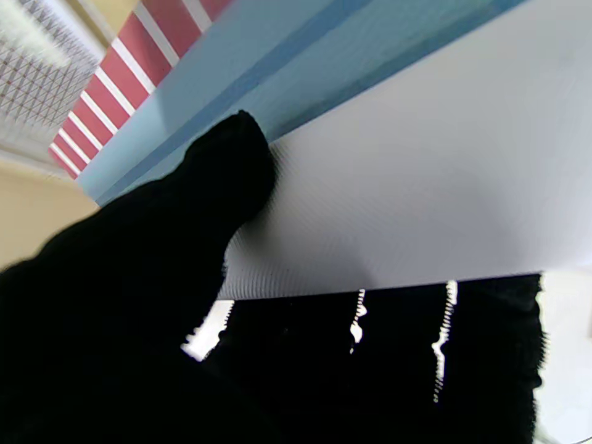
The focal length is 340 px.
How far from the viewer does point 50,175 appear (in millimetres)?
442

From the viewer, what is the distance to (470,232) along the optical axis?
0.239 feet

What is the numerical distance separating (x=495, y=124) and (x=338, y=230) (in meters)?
0.040

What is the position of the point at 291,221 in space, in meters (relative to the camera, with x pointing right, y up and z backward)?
(-0.001, 0.000, -0.095)

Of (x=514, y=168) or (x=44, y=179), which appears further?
(x=44, y=179)

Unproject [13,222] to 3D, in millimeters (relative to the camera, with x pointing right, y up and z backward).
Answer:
(-387, 0, -428)

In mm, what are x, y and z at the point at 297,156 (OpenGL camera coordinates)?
(0, 18, -91)

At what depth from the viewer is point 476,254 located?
2.88 inches

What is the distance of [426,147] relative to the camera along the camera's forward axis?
74 mm

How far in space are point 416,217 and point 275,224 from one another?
39mm

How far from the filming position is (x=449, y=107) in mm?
70

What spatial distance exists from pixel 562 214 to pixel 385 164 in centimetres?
3.3

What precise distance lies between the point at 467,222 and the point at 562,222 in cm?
1.5

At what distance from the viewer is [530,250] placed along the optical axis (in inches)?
2.68

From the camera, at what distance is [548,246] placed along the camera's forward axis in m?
0.067

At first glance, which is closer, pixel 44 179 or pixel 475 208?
pixel 475 208

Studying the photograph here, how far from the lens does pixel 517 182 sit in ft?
0.220

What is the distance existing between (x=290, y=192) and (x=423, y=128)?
1.46 inches

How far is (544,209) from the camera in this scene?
6.6 cm

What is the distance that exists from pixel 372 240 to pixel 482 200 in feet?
0.080

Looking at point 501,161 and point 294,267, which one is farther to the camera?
point 294,267

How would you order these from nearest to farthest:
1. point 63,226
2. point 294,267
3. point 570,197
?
point 570,197
point 294,267
point 63,226

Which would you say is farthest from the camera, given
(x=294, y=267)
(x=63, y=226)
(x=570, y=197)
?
(x=63, y=226)
